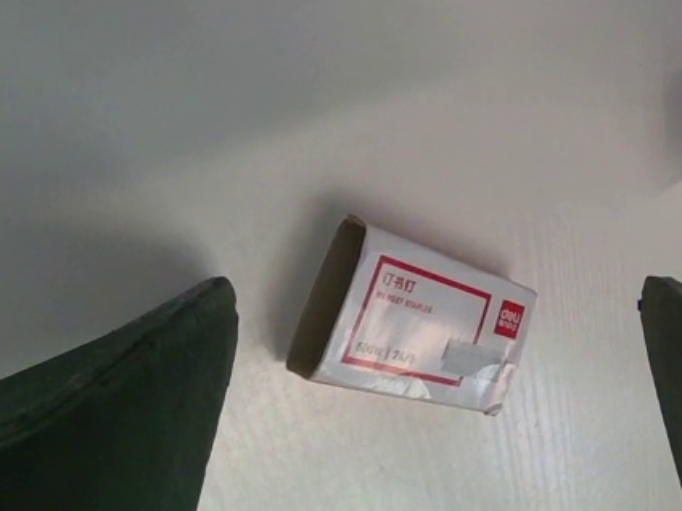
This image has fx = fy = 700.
[request] I'd like the distance from the camera to the spot at column 335, row 314. (in meters) Just the number.
[reply] 0.163
[request] Tell me if the red-and-white box sleeve seen at column 414, row 339 is nearer to the camera than 0.4 m. Write 1 for yes and 0 for no.
[reply] 1
[request] Checking: how far is the spot at column 436, row 238 from the red-and-white box sleeve seen at column 414, row 339 in meters? Just the number.
[reply] 0.029
[request] Does the spot at column 306, row 503 lie beyond 0.08 m of the camera? Write 1 for yes and 0 for no.
[reply] 1
[request] Work out how far the spot at column 209, row 291 is from the camera's viewpoint. (in meters) Just the number.
[reply] 0.141
[request] What's the distance from my viewpoint to the spot at column 134, row 147 in meters? Just the number.
[reply] 0.140
